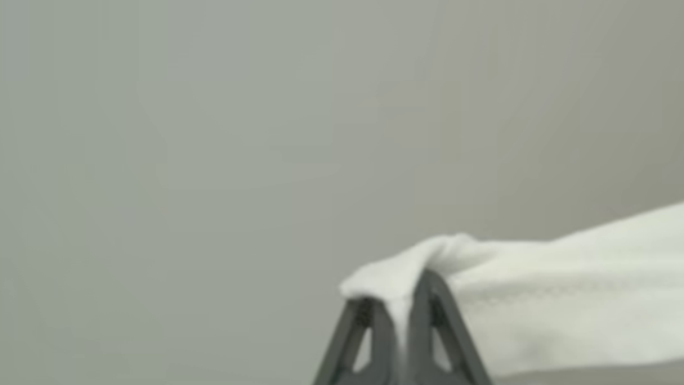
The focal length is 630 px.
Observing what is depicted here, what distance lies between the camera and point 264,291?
0.375 meters

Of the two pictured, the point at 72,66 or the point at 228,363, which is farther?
the point at 228,363

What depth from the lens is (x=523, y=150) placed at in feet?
1.180

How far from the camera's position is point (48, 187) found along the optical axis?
344 mm

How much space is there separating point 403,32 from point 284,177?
101 millimetres

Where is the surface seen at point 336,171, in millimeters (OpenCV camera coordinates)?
(-3, -11, 355)

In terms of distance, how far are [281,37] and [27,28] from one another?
0.119 m

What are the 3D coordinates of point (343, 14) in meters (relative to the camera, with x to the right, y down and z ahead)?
(0.001, -0.090, 0.328)

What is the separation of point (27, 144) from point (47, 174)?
1.7 cm

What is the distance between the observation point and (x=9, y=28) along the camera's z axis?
1.041 feet

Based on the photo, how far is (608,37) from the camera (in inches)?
13.50

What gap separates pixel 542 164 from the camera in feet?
1.192

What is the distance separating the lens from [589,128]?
35.8cm

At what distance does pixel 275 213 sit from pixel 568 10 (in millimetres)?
196

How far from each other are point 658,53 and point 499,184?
11.8 cm

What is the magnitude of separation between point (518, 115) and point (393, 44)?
8.2 cm

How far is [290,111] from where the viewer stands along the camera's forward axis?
0.342 meters

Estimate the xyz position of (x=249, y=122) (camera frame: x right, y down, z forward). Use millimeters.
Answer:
(-48, -36, 343)

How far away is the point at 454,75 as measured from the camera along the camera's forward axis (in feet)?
1.125
